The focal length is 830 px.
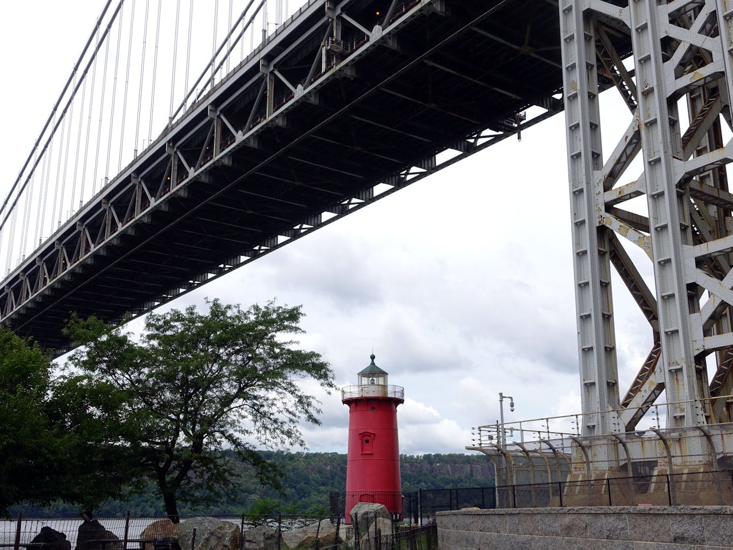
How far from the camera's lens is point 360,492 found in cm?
3959

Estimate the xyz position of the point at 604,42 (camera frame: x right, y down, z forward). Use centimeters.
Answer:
(588, -575, 2046)

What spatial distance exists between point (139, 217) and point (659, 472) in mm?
32336

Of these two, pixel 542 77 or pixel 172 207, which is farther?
pixel 172 207

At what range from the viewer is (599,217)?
1872 cm

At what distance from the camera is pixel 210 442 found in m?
33.0

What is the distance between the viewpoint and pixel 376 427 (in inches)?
1599

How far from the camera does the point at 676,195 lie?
17.1m

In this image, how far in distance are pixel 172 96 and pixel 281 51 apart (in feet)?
62.8

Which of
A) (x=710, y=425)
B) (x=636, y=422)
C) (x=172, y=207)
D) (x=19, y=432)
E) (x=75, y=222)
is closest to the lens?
(x=710, y=425)

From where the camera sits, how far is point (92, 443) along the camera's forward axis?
3048 cm

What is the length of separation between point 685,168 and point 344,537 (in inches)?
741

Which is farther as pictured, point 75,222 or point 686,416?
point 75,222

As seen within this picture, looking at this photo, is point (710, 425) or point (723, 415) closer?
point (710, 425)

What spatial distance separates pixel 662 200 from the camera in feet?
56.2

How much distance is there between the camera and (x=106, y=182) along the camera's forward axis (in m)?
52.2

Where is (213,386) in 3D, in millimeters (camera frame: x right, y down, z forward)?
(-6239, 4527, 33730)

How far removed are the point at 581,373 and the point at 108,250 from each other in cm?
3589

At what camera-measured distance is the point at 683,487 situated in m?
13.6

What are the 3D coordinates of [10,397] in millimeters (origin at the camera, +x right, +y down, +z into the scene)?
(-12049, 4155, 27961)

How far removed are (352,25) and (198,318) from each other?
46.9ft

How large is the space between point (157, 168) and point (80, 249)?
12.5 m

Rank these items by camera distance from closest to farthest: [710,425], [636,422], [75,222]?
1. [710,425]
2. [636,422]
3. [75,222]
